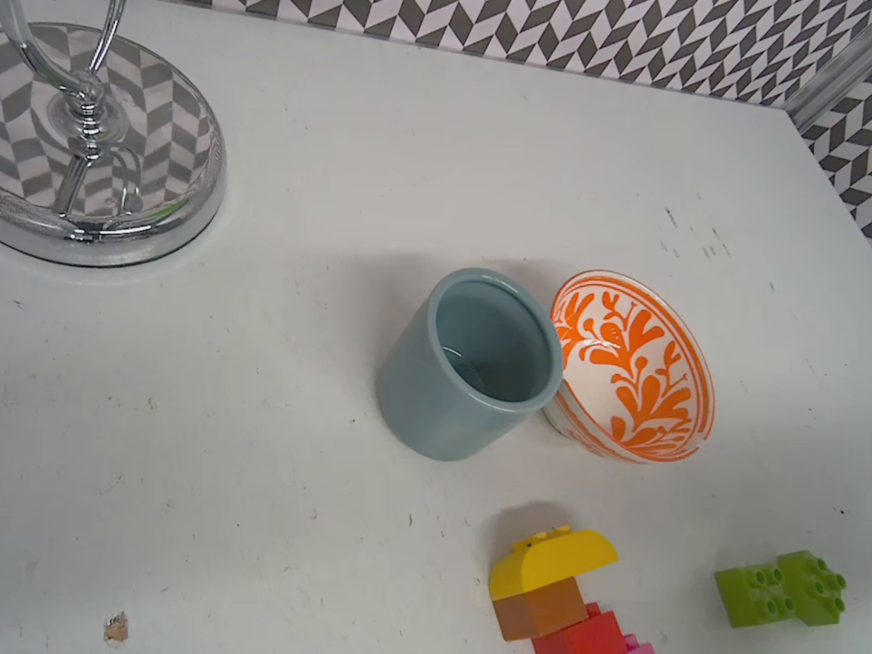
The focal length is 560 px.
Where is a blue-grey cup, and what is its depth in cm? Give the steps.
Pixel: (445, 408)
Opposite edges: (415, 451), (530, 292)
Size in the image = √((530 - 415)² + (451 - 292)²) = 196 px
Physical size ≈ 9.9 cm
Depth = focal length · physical size / size in the image = 560 · 9.9 / 196 = 28.3 cm
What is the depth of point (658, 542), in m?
0.351
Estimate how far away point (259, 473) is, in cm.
28.0
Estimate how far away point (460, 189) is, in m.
0.420
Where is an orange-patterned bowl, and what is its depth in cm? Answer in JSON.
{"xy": [635, 401], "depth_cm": 36.5}
